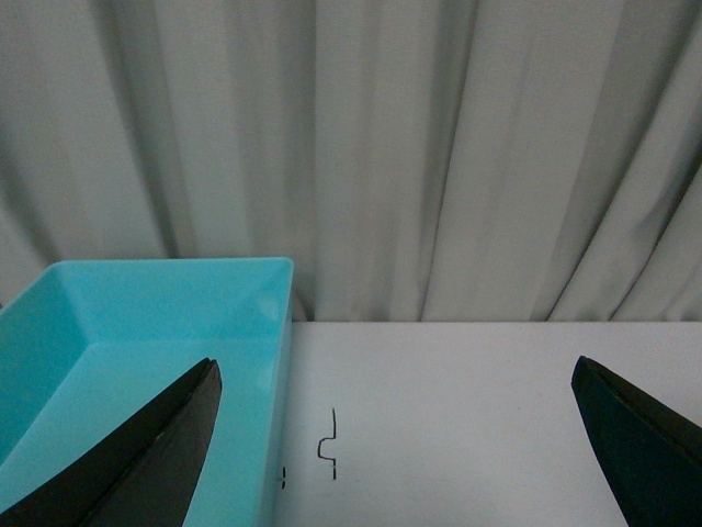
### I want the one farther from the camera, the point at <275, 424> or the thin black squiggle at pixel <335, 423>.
the thin black squiggle at pixel <335, 423>

